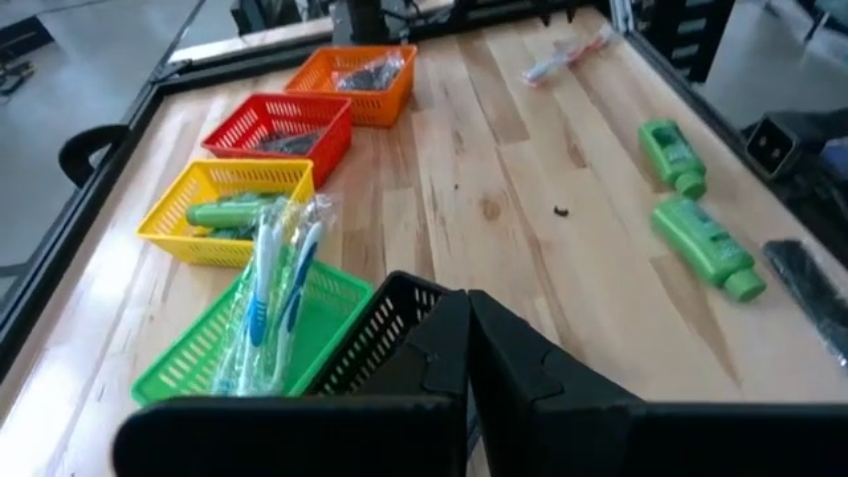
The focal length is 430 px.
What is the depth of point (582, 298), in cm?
35.8
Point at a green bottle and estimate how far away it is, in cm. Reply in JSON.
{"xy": [696, 236], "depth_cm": 34.9}
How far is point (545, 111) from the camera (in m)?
0.54
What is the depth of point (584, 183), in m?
0.44
